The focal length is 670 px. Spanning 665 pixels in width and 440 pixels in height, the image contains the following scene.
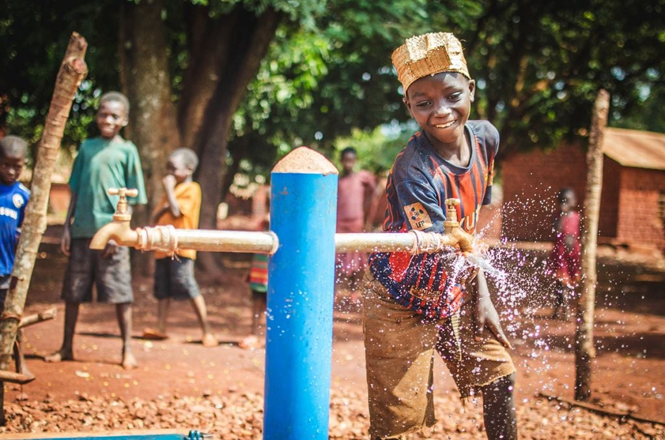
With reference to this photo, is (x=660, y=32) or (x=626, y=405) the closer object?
(x=626, y=405)

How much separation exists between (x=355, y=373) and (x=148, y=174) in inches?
166

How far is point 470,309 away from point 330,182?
1.07m

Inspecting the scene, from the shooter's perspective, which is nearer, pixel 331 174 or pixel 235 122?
pixel 331 174

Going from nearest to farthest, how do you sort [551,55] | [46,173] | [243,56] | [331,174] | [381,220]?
[331,174] → [46,173] → [243,56] → [551,55] → [381,220]

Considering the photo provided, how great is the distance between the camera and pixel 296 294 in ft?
6.56

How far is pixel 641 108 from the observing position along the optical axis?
1352 cm

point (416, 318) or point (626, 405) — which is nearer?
point (416, 318)

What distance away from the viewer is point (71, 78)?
3.57 metres

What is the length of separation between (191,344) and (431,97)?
3872mm

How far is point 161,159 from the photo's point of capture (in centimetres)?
834

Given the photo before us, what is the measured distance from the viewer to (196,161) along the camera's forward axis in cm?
581

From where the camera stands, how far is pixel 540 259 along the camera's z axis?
473cm

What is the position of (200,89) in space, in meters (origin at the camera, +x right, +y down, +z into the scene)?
(-1.81, -1.78, 9.20)

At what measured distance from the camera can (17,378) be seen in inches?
132

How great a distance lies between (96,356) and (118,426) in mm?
1641

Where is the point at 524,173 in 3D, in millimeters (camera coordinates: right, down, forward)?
(7322, -1772, 25594)

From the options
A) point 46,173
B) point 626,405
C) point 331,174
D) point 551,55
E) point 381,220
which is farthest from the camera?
point 381,220

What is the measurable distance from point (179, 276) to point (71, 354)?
1.05 metres

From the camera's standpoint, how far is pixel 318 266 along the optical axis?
2.03 meters

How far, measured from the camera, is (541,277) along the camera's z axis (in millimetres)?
3422

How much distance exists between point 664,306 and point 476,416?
6.79m

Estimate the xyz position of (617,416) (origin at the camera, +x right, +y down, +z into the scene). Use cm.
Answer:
(179, 123, 420)
